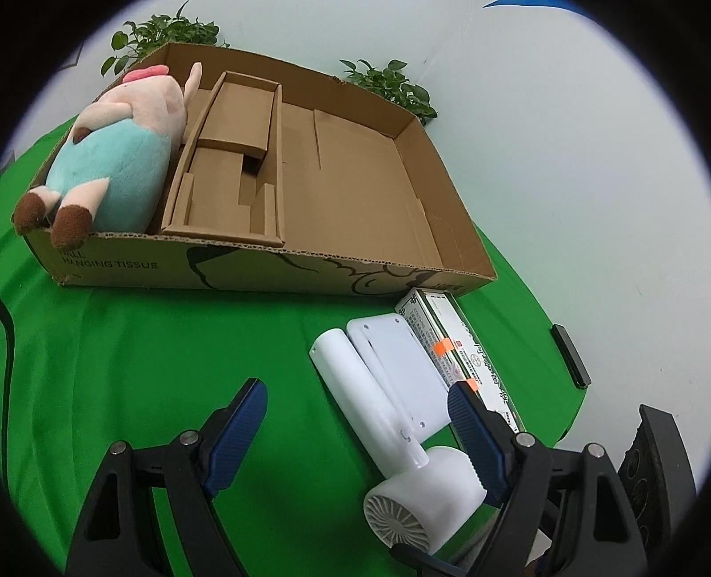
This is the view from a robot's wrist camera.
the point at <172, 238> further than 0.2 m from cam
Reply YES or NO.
NO.

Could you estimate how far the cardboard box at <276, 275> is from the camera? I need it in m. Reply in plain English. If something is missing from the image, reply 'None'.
Close to 0.186 m.

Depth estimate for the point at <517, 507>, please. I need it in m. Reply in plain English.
That's 0.044 m.

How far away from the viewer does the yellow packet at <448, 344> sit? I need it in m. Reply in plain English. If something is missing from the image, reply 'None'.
None

